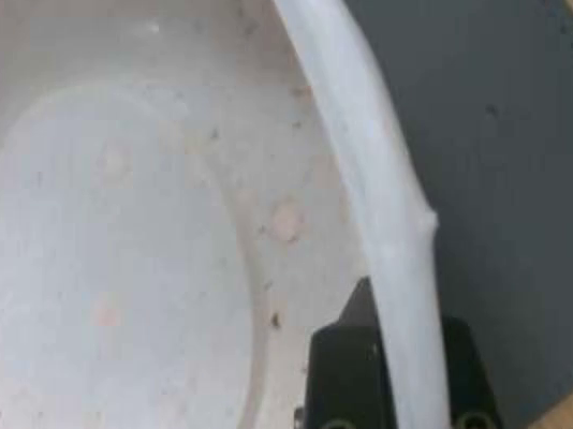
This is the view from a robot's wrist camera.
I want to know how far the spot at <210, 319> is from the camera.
Estimated at 177 millimetres.
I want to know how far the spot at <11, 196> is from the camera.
Estimated at 195 millimetres.
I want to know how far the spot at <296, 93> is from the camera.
Estimated at 159 millimetres.
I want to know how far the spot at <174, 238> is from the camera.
Estimated at 179 millimetres.
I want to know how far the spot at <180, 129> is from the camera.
Estimated at 178 millimetres.
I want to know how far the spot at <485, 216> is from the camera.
Estimated at 155 millimetres.
